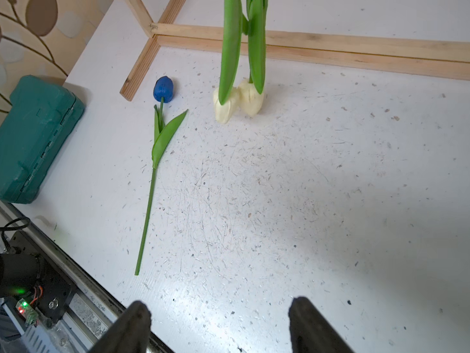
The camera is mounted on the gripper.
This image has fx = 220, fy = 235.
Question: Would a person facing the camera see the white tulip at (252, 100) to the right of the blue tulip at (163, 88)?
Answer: no

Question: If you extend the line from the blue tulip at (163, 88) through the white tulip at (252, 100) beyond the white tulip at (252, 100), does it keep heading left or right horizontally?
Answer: right

